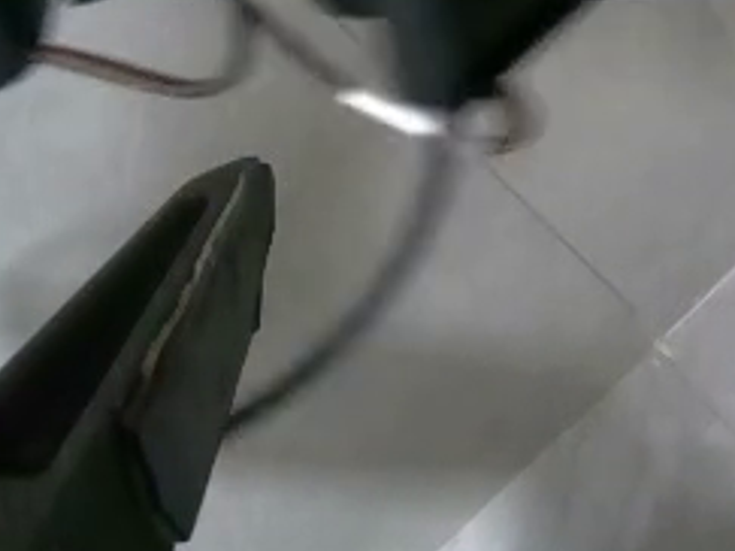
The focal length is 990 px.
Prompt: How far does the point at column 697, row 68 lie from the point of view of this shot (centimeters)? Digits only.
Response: 71.3

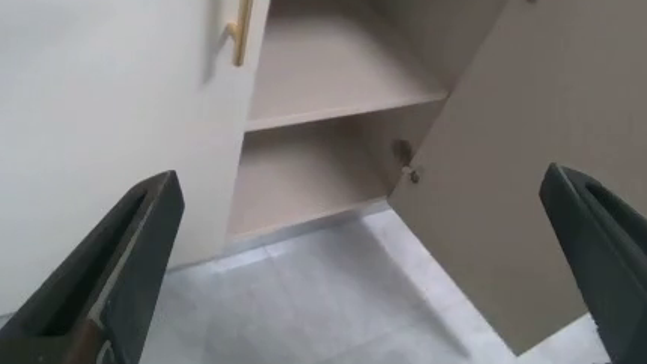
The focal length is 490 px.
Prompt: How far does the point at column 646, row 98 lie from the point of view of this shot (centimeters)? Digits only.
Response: 56.0

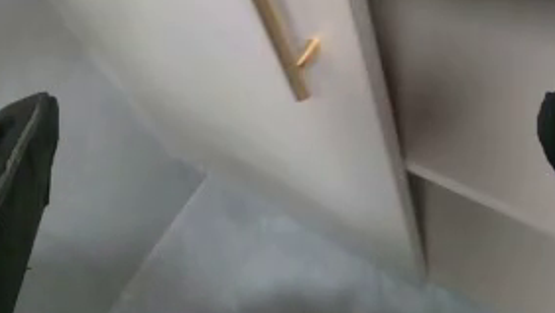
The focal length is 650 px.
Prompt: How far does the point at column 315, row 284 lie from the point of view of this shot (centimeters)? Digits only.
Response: 99.9

